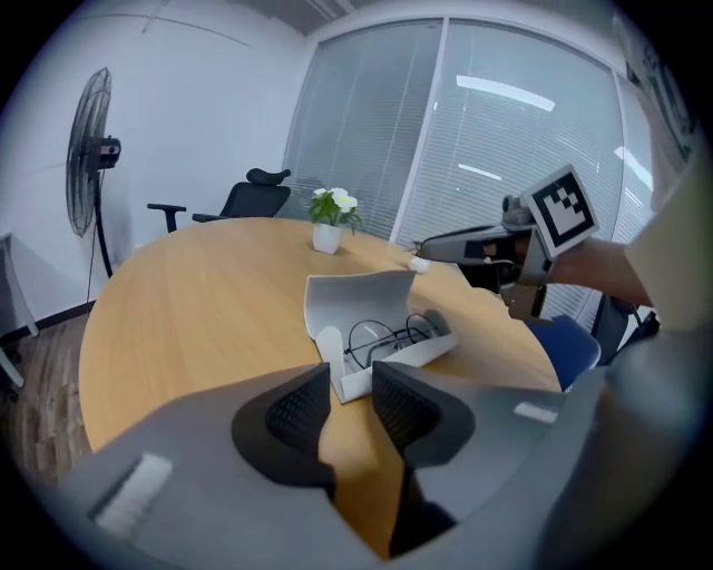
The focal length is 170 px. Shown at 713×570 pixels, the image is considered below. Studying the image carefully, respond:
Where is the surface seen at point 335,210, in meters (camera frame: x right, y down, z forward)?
(-0.034, -0.150, 0.338)

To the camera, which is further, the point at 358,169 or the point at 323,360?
the point at 358,169

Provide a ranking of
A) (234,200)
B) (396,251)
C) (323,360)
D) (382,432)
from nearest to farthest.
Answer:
1. (382,432)
2. (323,360)
3. (396,251)
4. (234,200)

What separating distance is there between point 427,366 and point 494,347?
0.524ft

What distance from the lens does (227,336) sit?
0.13 metres

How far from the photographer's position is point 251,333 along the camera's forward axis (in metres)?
0.14

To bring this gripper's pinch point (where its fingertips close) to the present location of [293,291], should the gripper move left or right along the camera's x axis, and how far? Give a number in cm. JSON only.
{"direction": "left", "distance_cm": 8.8}

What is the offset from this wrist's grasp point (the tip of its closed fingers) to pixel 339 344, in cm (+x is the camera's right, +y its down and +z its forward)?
(-1.8, -0.3, 2.1)

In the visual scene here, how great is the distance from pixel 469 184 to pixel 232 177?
5.246 feet

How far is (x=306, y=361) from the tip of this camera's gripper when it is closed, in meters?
0.05

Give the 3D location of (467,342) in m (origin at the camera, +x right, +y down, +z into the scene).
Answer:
(0.170, 0.090, 0.213)

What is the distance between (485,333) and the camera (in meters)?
0.25

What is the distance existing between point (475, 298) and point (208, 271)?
0.59 meters

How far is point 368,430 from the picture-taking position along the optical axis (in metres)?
0.09

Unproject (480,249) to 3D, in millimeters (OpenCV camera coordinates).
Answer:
(134, -34, 149)

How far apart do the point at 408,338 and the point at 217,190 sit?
1.59 metres

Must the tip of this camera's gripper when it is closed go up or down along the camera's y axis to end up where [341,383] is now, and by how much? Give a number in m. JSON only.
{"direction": "down", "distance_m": 0.021}

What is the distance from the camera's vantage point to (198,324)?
0.13 meters

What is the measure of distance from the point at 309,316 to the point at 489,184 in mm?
943

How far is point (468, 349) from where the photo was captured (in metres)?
0.20

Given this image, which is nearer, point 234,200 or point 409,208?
point 409,208

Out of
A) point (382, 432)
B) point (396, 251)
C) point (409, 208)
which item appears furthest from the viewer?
point (409, 208)

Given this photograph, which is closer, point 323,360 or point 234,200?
point 323,360

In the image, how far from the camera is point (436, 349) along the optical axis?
162 mm

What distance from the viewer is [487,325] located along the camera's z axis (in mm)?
276

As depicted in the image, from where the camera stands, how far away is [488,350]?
204 millimetres

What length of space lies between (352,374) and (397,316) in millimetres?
108
